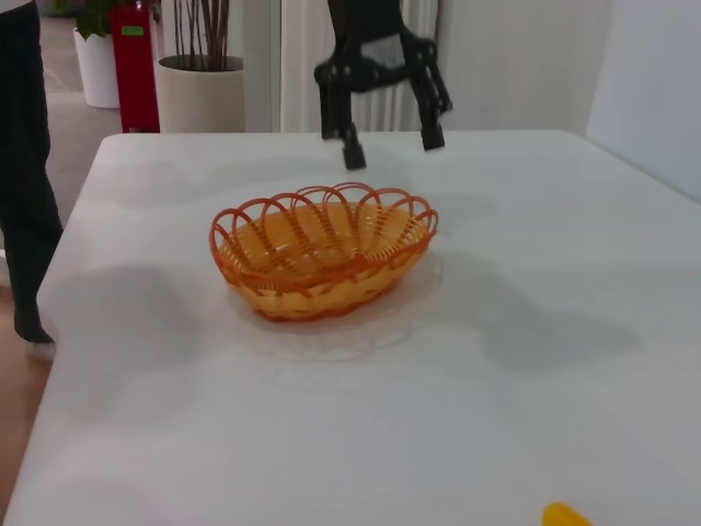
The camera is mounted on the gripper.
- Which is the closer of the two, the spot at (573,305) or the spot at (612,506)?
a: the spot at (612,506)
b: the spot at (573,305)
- a
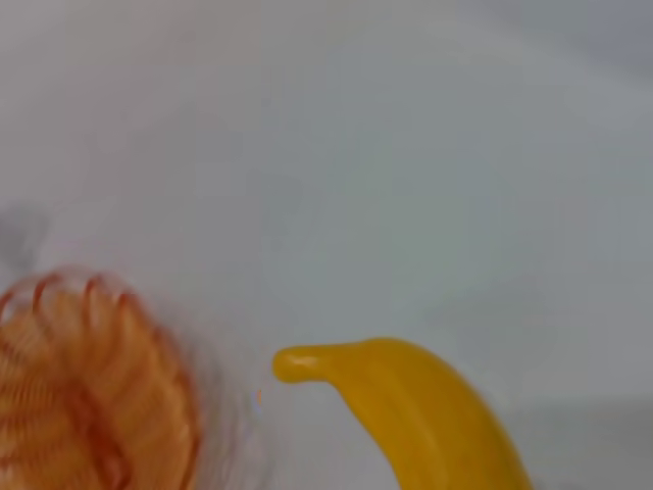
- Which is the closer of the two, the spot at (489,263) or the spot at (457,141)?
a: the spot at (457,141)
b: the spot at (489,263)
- b
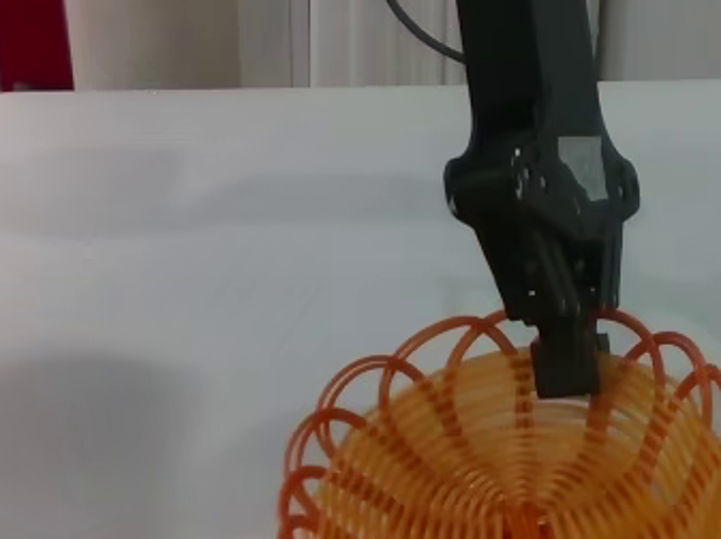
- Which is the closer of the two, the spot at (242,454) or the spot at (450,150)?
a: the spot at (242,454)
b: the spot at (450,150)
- a
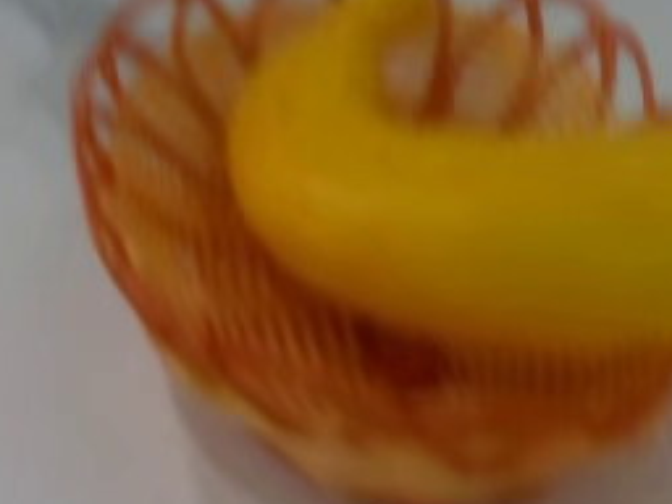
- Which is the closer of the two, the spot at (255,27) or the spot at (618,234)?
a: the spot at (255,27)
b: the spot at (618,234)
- b
